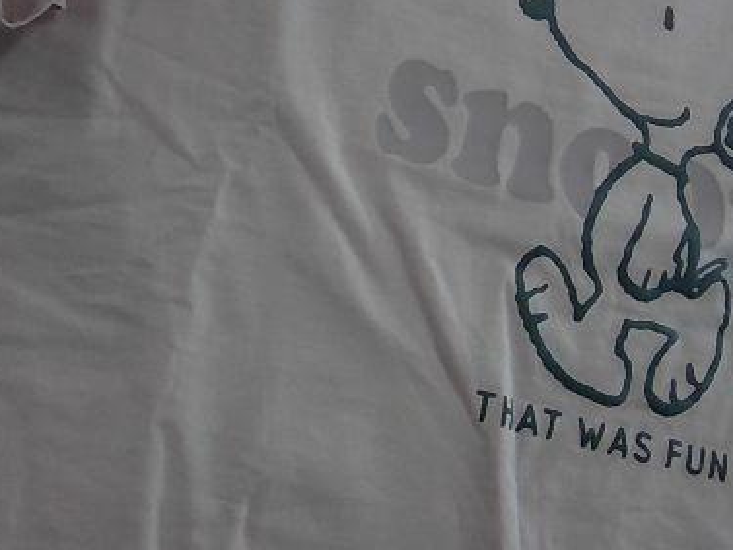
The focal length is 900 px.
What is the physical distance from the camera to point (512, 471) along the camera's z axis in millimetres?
303

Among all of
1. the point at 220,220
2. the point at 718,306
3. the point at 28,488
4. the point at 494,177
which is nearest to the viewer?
the point at 28,488

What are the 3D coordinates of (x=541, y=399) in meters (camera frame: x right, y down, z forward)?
(0.058, 0.041, 0.309)

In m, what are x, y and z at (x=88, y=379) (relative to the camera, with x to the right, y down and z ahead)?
(-0.079, 0.030, 0.254)

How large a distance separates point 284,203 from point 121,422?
82mm

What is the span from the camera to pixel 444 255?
29.9 cm

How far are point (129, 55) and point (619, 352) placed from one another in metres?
0.19

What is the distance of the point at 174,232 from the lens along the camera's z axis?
26.6 cm

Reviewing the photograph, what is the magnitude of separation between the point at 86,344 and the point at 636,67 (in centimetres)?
21.6

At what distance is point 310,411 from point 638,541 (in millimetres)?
127

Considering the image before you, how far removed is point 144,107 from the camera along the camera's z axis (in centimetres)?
26.5

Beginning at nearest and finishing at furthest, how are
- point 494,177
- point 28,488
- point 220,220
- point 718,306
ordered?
point 28,488
point 220,220
point 494,177
point 718,306

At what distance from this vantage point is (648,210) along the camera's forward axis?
12.98 inches

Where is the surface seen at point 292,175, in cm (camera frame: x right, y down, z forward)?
(-2.3, -3.1, 28.1)

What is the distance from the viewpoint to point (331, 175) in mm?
286

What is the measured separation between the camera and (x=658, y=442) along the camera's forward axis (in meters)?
0.32

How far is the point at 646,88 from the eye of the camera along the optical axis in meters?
0.33

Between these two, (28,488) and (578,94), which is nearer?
(28,488)

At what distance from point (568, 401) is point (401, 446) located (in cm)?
6.3

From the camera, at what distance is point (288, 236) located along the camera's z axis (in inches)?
10.99

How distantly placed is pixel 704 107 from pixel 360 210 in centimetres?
14.4

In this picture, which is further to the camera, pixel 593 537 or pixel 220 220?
pixel 593 537
